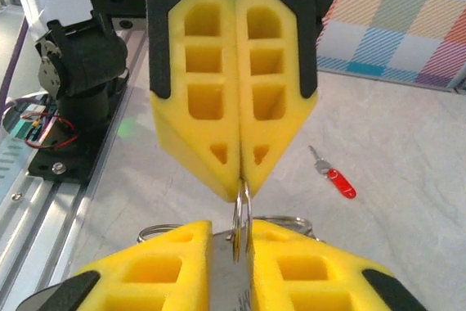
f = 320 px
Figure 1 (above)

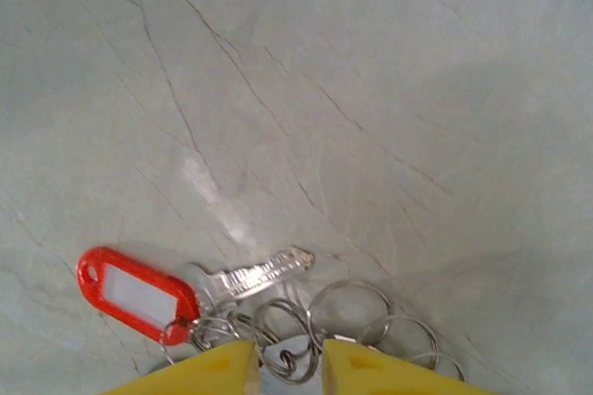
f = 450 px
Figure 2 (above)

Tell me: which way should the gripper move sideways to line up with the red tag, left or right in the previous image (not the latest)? Right
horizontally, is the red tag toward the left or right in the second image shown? Left
